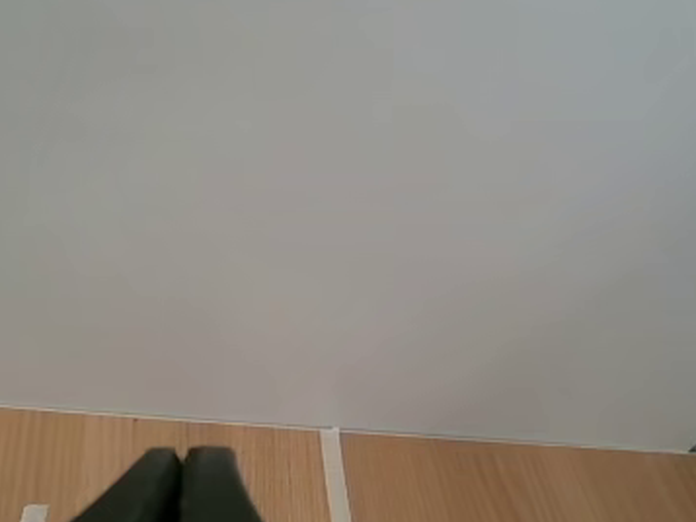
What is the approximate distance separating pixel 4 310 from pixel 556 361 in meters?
0.300

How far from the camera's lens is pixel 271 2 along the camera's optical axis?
26.6 cm

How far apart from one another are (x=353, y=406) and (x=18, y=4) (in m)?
0.288

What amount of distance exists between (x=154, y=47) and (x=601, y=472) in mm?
389

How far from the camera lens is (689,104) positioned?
12.81 inches

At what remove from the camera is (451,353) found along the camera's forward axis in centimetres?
42.5

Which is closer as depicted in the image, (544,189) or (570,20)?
(570,20)

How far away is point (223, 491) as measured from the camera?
9.9cm

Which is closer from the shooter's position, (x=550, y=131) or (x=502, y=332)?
(x=550, y=131)

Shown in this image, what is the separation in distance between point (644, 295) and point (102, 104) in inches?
11.39

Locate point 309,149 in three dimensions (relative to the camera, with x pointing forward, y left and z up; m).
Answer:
(0.313, 0.017, 0.046)

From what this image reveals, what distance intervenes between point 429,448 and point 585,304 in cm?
13.5

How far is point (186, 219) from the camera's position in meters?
0.330

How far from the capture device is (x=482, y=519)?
0.447 meters

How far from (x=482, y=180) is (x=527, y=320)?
0.106 meters

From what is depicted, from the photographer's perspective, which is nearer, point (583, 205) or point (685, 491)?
point (583, 205)

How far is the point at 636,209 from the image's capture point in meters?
0.364

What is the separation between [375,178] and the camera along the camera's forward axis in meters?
0.329

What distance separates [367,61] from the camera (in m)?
0.288

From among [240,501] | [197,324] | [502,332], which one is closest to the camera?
[240,501]

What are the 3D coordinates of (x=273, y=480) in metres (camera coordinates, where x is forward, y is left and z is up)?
(0.423, 0.042, -0.124)

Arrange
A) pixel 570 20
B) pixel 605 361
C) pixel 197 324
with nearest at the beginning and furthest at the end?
pixel 570 20 < pixel 197 324 < pixel 605 361

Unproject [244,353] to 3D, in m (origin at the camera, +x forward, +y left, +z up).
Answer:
(0.400, 0.056, -0.050)
